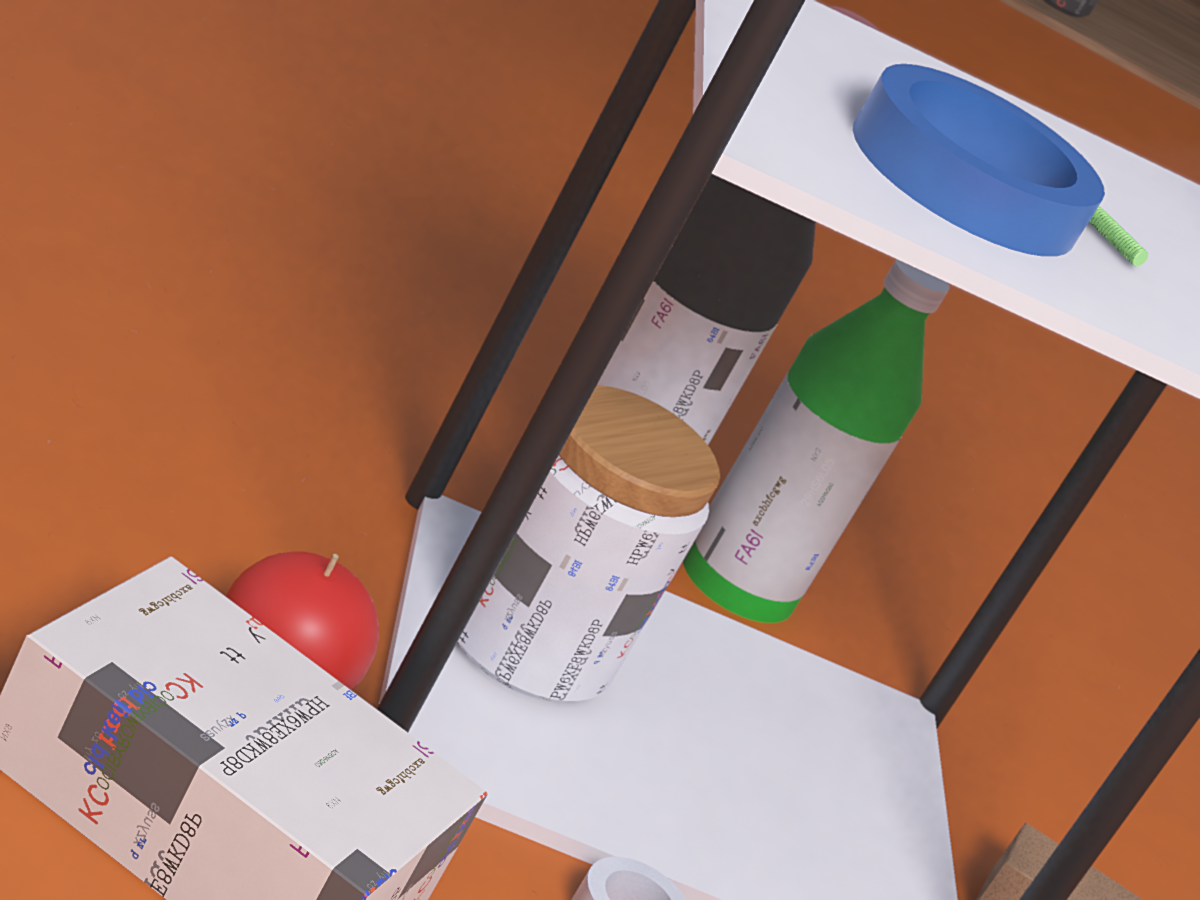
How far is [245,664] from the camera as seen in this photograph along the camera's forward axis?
1.01 m

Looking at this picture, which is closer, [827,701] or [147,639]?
[147,639]

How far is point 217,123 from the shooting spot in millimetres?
1531

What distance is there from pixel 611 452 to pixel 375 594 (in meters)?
0.15

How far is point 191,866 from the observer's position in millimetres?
959

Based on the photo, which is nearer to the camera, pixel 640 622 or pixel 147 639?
pixel 147 639

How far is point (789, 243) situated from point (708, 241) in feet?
0.13

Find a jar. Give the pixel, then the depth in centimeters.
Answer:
(594, 550), 112.6 centimeters

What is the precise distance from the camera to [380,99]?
1667mm

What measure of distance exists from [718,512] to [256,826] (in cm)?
44.4

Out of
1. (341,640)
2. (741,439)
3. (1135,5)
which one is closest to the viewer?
(341,640)

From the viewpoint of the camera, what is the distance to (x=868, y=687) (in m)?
1.32

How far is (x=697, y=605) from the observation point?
1307 mm

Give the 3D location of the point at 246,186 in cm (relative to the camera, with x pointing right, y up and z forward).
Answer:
(-20.2, 15.1, 148.1)

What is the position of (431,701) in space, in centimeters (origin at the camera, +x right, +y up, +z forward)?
(-7.4, -11.0, 113.5)

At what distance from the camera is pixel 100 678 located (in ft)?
3.15

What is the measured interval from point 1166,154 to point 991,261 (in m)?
1.45

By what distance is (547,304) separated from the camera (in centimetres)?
153.2
